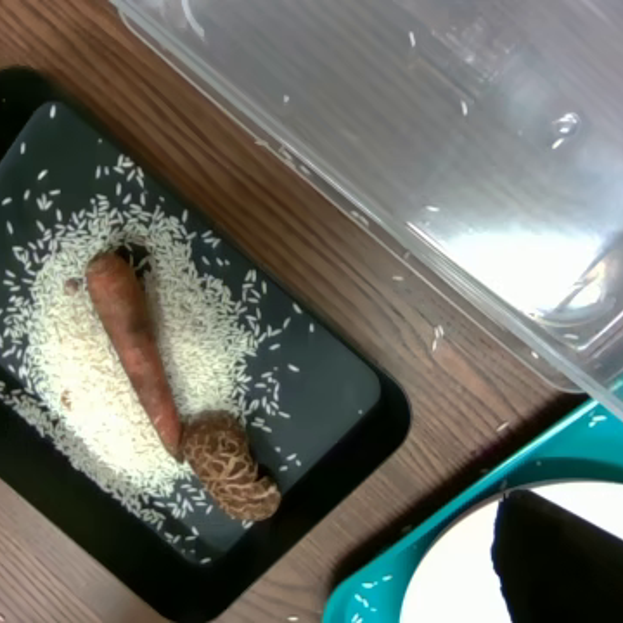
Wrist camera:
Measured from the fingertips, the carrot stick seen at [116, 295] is 21.4 cm away.
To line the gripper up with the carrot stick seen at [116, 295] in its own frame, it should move 5.8 cm left and 5.0 cm down.
